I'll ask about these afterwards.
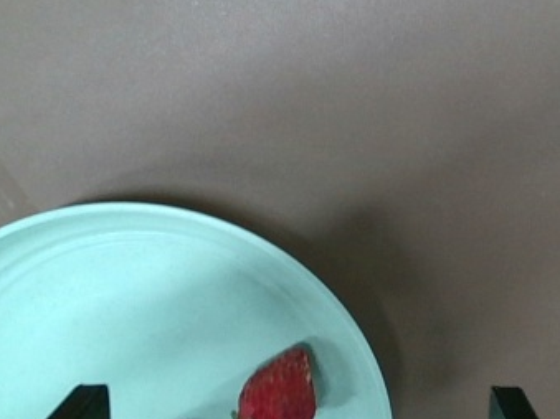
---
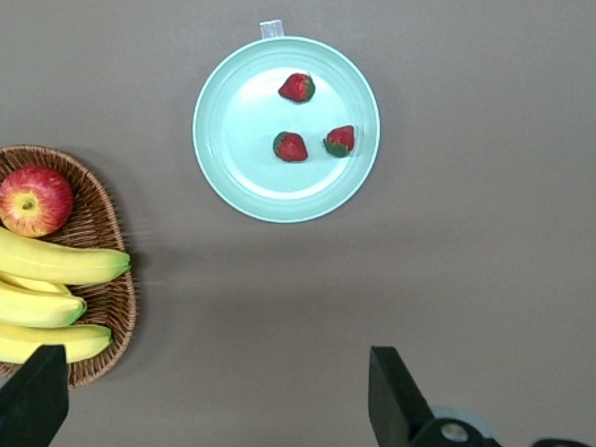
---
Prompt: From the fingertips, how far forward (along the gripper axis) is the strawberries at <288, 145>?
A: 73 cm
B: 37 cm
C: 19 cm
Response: B: 37 cm

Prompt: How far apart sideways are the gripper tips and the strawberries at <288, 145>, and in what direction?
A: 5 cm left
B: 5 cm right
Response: B: 5 cm right

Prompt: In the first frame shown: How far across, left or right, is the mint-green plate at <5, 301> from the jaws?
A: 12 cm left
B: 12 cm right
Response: A: 12 cm left

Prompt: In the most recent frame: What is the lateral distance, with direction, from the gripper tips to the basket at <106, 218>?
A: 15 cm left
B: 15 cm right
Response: A: 15 cm left

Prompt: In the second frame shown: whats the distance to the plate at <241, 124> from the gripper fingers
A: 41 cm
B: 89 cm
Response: A: 41 cm

